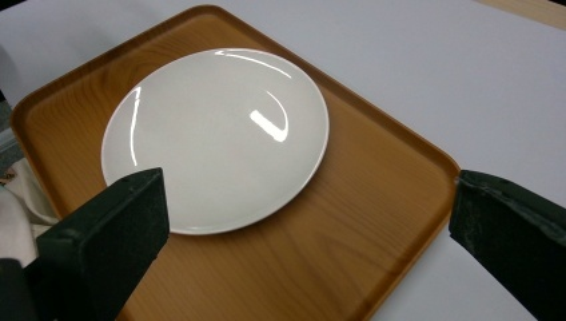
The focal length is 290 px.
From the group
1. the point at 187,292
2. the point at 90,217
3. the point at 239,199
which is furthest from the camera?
the point at 239,199

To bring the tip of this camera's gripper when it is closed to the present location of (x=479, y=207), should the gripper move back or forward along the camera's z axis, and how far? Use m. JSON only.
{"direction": "back", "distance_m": 0.036}

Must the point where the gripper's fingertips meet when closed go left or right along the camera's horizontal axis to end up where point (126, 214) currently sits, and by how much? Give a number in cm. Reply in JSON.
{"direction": "left", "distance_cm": 4.5}

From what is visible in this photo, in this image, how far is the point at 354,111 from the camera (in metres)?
0.28

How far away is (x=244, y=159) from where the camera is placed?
0.846 feet

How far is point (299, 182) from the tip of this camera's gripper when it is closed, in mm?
119

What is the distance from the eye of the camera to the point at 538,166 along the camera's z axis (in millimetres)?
242

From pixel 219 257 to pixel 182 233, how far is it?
3.3 centimetres

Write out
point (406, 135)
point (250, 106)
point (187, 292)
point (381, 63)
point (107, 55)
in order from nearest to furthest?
point (187, 292) < point (406, 135) < point (250, 106) < point (381, 63) < point (107, 55)

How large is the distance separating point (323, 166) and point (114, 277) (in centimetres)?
20.3

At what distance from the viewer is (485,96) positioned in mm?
284

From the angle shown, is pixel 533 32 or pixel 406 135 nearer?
pixel 406 135

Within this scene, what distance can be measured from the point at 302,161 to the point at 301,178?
1.9 centimetres

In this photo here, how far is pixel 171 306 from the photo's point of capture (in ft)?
0.66

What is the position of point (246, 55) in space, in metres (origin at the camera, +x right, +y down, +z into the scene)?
(-0.039, -0.112, 0.310)

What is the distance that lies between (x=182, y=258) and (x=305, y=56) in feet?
0.81

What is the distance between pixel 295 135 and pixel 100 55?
0.26 meters

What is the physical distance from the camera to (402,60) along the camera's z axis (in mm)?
319

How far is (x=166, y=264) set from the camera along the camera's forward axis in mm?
218

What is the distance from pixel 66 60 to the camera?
0.36 m

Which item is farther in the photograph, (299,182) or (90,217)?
(299,182)

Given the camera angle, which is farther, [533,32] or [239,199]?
[533,32]

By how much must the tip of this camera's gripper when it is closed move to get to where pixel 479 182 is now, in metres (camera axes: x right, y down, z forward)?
(0.044, -0.001, -0.035)

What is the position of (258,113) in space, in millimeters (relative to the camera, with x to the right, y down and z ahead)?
(-24, -46, 283)

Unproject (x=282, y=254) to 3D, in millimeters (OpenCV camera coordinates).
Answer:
(0, 70, 215)

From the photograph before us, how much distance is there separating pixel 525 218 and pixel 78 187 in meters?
0.31

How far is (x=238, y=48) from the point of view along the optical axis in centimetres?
31.3
